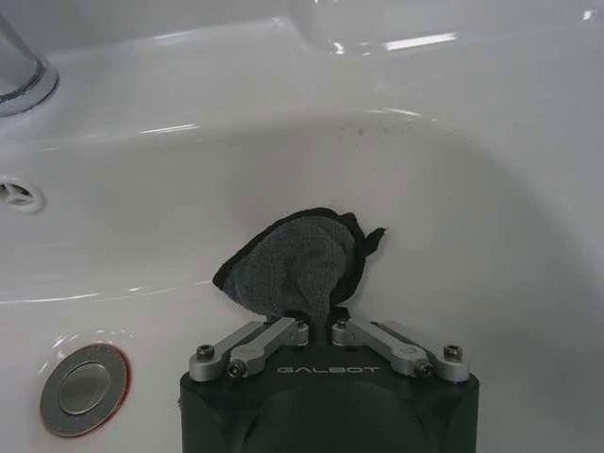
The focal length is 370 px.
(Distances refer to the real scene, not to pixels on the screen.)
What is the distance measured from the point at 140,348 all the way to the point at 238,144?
16.3 cm

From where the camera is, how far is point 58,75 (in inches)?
8.97

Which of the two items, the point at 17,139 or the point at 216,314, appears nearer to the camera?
the point at 17,139

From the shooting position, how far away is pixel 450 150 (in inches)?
6.80

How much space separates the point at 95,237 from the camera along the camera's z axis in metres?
0.237

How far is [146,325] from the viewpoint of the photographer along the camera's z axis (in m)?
0.262

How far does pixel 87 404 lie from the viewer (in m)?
0.244

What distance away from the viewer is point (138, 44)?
0.779 feet

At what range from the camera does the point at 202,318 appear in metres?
0.257

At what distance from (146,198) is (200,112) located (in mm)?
60

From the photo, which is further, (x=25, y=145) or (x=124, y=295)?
(x=124, y=295)

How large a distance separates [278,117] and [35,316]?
23.1cm

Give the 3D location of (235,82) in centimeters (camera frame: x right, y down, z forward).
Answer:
(-3.5, -8.5, 21.2)

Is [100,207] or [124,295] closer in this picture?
[100,207]

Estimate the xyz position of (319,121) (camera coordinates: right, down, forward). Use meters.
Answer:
(0.012, -0.057, 0.193)

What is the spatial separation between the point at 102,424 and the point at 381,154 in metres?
0.242

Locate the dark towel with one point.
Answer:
(297, 264)

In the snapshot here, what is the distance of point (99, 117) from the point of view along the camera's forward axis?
208 millimetres
